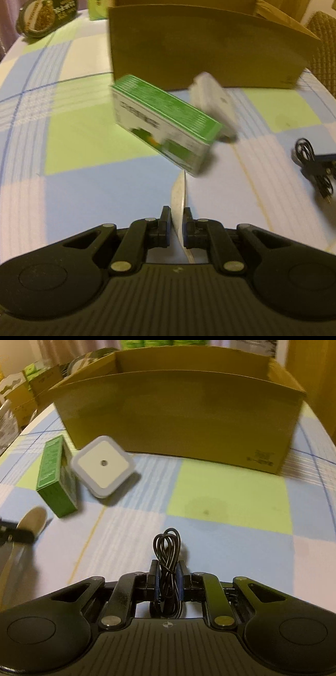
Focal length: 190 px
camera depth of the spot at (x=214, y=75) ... 10 inches
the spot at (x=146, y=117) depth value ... 7 inches
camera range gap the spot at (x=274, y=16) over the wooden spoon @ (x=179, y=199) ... 4 inches
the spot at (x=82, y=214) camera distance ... 6 inches
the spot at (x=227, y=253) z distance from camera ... 3 inches
